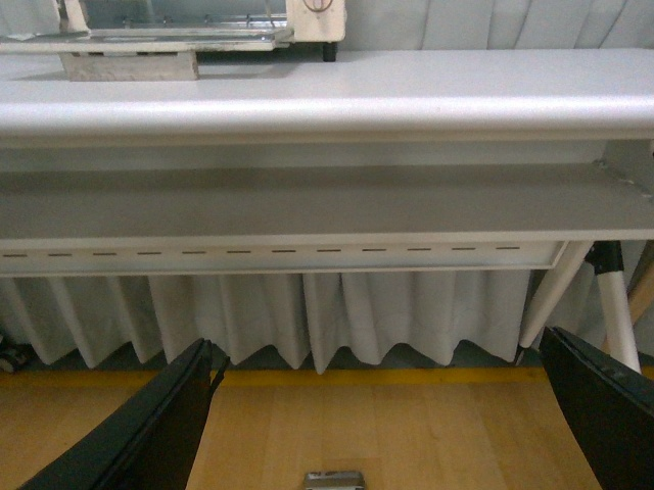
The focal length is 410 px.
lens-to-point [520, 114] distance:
30 centimetres
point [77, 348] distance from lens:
102 centimetres
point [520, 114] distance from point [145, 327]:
90 centimetres
